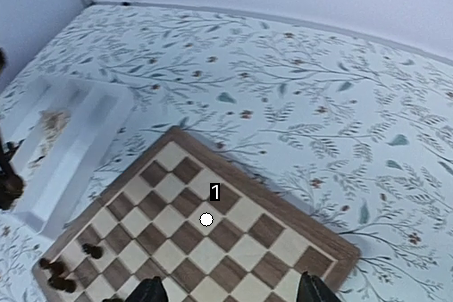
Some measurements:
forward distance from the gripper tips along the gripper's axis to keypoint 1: 0.19 m
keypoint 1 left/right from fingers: Left 0.02 m
